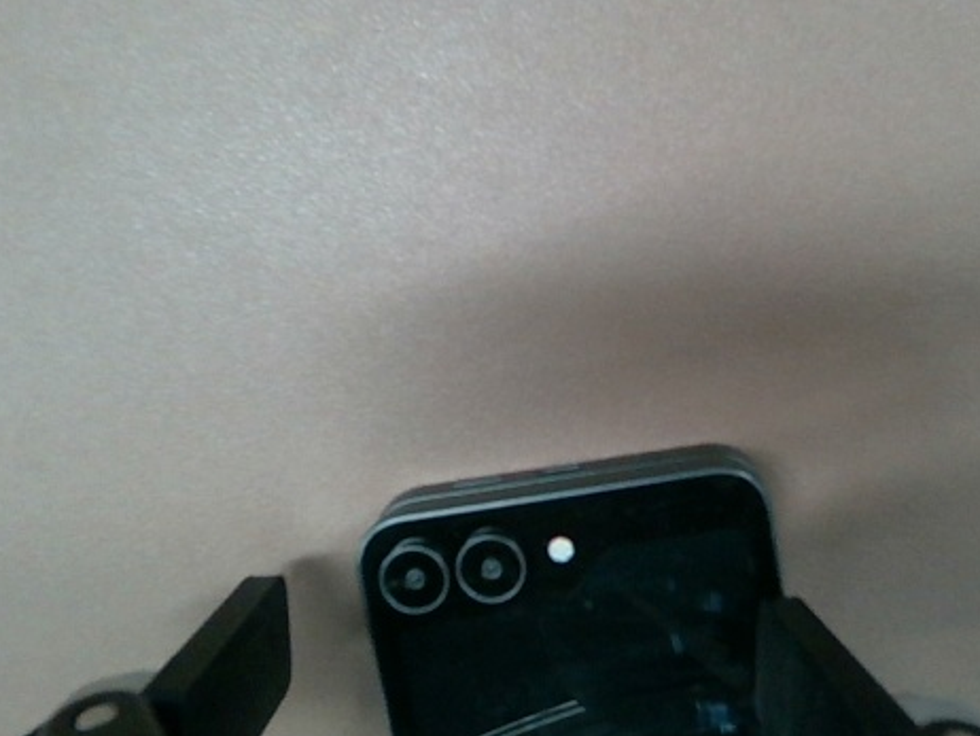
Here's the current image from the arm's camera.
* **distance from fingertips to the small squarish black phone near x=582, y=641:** 19 millimetres
